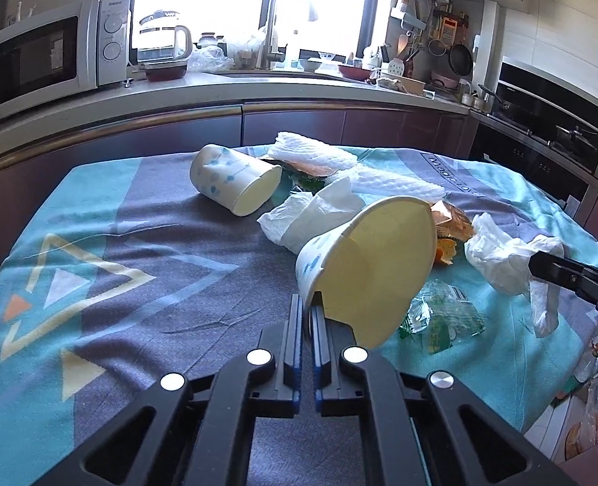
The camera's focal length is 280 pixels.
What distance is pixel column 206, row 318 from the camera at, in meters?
0.173 meters.
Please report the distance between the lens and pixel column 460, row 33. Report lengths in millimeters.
1370 millimeters.
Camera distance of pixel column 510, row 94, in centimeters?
129.3 centimeters.
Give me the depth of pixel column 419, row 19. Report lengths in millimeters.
1287 millimeters.
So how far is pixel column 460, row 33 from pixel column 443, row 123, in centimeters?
107.4 centimeters.
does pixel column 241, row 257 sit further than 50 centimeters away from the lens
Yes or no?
No.
